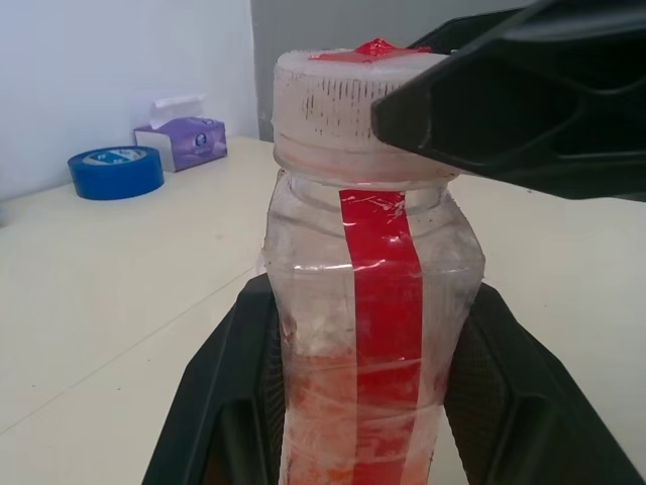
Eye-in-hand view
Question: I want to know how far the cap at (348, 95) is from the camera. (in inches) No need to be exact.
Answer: 2 inches.

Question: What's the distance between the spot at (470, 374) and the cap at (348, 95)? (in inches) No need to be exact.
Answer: 2 inches.

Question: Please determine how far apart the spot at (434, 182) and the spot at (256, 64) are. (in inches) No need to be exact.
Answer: 34 inches.

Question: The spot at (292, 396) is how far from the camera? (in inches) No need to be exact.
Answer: 3 inches.

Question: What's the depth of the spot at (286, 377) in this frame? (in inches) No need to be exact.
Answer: 3 inches.

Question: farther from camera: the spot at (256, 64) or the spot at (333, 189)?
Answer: The spot at (256, 64).

